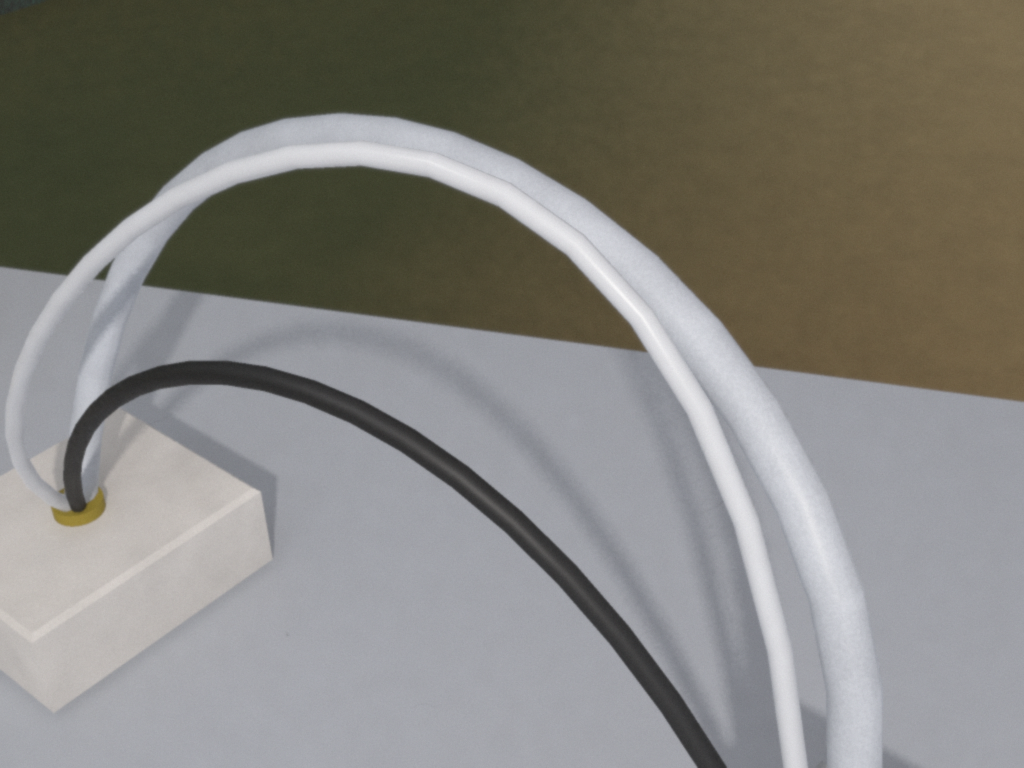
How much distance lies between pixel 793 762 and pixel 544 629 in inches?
8.10

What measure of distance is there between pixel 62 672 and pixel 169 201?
21.5 centimetres

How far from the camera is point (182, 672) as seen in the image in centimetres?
51.9

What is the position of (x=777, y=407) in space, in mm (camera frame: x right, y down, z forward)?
(56, 5, 309)

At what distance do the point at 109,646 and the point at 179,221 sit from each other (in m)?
0.152

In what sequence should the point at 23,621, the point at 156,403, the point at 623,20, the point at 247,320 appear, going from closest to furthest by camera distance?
the point at 23,621 → the point at 156,403 → the point at 247,320 → the point at 623,20

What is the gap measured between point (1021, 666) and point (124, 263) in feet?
1.118

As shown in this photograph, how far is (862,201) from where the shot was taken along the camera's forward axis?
2441 mm

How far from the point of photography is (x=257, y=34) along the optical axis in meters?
3.148

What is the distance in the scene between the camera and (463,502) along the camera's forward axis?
0.590m

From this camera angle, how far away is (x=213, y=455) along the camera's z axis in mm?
622

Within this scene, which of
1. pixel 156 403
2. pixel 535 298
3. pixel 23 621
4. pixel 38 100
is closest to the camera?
pixel 23 621

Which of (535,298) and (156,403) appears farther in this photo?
(535,298)

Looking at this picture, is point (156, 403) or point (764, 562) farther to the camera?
point (156, 403)

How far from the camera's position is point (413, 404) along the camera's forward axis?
64.7 cm

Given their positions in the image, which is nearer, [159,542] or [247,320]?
[159,542]

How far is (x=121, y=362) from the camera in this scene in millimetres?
683

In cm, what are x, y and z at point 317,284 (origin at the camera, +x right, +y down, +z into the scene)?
(-30.5, -15.6, 228.5)

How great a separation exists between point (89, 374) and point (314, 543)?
111mm

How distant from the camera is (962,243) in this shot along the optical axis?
2316mm

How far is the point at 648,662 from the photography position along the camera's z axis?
323 millimetres

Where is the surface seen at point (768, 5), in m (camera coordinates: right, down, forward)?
(0.560, -0.827, 3.179)

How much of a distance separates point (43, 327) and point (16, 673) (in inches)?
6.24
